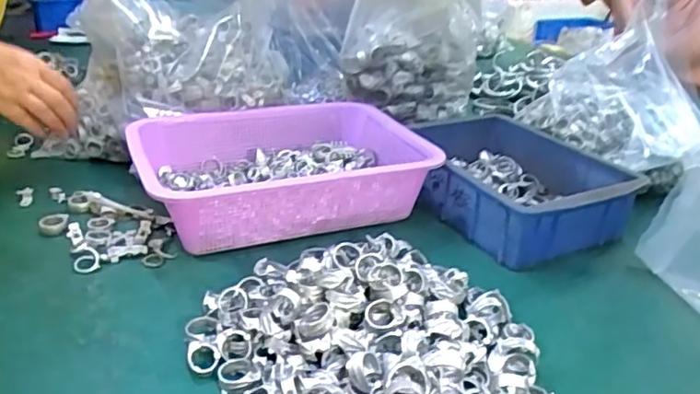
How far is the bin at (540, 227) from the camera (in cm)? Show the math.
Edge pixels: (411, 128), (627, 221)
True span ≈ 27.0 cm
Span in pixels = √((627 − 411)² + (221 − 128)²) = 235 px
Focal length ≈ 600 px
Depth = focal length × true span / span in pixels = 600 × 27.0 / 235 = 68.9 cm
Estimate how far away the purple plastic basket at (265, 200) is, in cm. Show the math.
Edge pixels: (145, 191), (444, 152)
True span ≈ 33.6 cm
Span in pixels = √((444 − 145)² + (191 − 152)²) = 302 px
Depth = focal length × true span / span in pixels = 600 × 33.6 / 302 = 66.8 cm
